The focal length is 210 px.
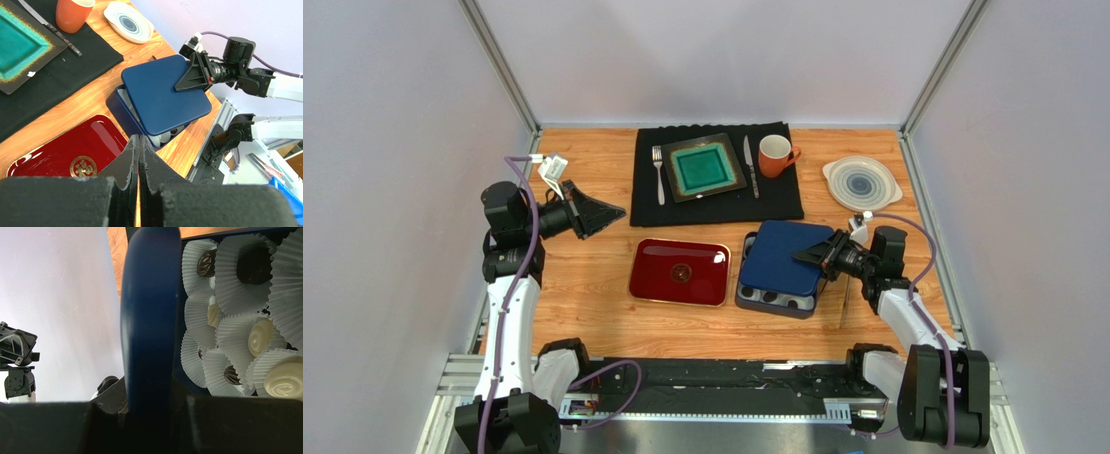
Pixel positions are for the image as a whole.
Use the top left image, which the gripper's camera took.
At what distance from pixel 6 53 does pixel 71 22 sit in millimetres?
187

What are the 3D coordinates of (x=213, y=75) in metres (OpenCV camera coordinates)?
(0.155, -0.096, 0.518)

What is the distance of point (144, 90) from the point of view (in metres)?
0.49

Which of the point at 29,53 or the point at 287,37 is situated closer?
the point at 29,53

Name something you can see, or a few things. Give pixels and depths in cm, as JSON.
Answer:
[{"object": "lid", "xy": [165, 94], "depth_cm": 50.0}]

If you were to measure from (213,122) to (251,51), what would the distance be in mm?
323

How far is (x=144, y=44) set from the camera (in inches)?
29.88

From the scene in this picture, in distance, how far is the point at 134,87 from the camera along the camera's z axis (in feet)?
1.59

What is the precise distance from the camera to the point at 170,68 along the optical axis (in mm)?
533

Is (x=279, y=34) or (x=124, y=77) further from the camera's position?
(x=279, y=34)

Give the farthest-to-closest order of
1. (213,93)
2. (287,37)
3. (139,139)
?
(213,93) > (287,37) > (139,139)

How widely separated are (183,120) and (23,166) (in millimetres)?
338

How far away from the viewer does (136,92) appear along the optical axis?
48.2 centimetres

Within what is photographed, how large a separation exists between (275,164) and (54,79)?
0.94 m

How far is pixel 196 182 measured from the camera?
1.889ft

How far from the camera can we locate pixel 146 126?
17.98 inches

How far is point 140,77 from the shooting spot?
19.70 inches

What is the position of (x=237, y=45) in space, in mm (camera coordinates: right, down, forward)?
(215, -171, 525)
